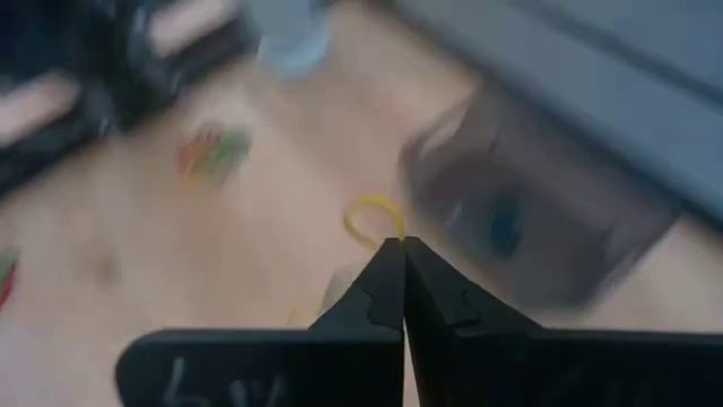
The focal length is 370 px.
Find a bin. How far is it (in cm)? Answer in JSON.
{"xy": [531, 215], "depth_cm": 37.4}
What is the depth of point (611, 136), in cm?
41.2
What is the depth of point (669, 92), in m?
0.445
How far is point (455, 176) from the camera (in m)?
0.404
